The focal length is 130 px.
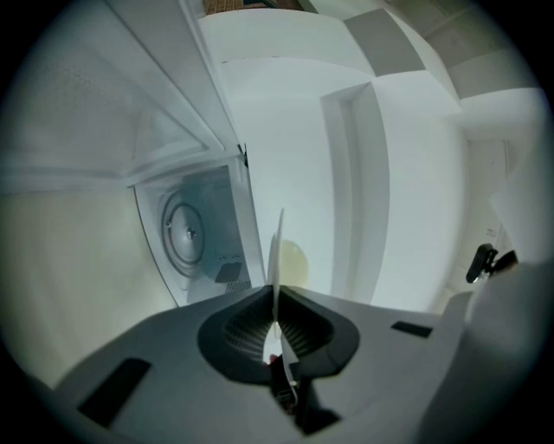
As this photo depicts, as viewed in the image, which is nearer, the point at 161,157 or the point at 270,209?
the point at 161,157

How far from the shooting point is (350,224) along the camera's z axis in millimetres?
564

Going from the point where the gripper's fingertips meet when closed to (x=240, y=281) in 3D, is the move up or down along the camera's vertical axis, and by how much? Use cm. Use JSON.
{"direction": "down", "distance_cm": 11.2}

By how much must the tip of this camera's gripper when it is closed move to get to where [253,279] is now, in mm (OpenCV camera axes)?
(-55, 61, 131)

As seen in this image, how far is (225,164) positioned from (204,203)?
29.4 centimetres

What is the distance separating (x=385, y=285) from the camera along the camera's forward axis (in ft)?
1.584

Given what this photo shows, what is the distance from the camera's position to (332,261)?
600 mm

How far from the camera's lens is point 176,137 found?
0.105 meters

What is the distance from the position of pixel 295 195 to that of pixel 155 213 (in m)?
0.445

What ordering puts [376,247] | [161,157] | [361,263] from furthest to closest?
1. [361,263]
2. [376,247]
3. [161,157]

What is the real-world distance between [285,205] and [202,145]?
0.397 metres

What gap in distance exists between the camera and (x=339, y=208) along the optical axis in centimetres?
54.0

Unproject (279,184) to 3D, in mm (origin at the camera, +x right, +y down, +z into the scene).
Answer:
(7, -141, 486)

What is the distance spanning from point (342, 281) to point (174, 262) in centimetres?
75.5

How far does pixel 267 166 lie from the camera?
465mm

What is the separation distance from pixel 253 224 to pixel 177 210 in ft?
0.759

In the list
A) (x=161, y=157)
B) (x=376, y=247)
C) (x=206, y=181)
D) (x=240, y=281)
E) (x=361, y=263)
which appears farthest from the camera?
(x=361, y=263)

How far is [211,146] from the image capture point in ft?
0.445

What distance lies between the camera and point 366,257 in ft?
1.760

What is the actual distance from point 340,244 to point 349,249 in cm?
6.4

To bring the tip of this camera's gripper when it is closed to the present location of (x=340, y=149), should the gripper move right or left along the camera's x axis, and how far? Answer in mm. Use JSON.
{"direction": "right", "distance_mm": 259}

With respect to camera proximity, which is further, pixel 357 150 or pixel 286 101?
pixel 357 150

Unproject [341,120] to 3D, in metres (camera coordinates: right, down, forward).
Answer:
(0.278, -0.436, 0.450)

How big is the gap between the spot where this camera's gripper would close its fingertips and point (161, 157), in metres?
0.221

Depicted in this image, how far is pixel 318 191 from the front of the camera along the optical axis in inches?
20.10

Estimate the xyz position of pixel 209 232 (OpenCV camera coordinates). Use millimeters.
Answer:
(-247, 41, 440)
